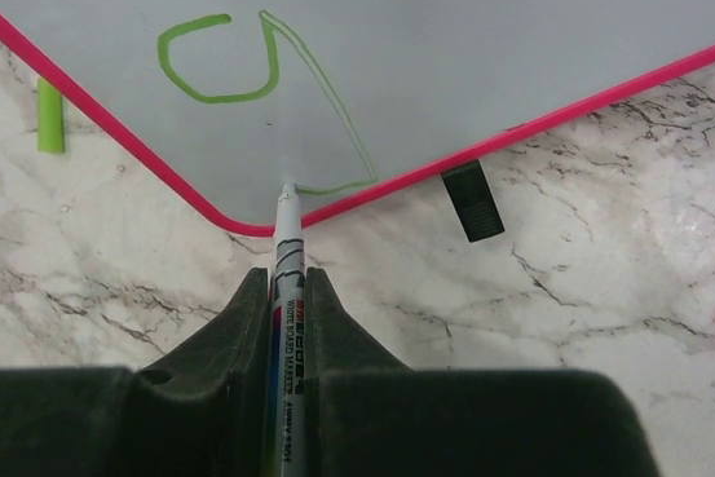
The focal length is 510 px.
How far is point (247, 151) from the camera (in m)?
0.169
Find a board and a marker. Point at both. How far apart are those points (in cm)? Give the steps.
Board: at (344, 49), depth ≈ 14.7 cm
Marker: at (287, 297), depth ≈ 12.7 cm
Difference across the image ≈ 7.0 cm
Depth difference = 14.7 - 12.7 = 2.0 cm
Distance = √(difference across the image² + depth difference²) = √(7.0² + 2.0²) = 7.3 cm
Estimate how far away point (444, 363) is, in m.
0.200
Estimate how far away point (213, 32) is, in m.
0.141
